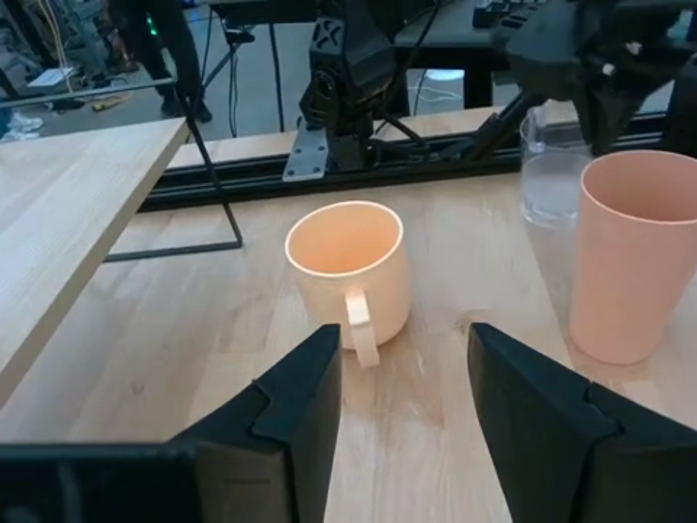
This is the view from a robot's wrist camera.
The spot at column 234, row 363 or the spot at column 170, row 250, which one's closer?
The spot at column 234, row 363.
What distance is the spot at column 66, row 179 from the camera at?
35.6 cm.
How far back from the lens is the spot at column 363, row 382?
34.8 cm.
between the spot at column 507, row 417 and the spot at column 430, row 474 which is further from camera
The spot at column 430, row 474.
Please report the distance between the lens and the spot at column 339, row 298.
31.8 cm.
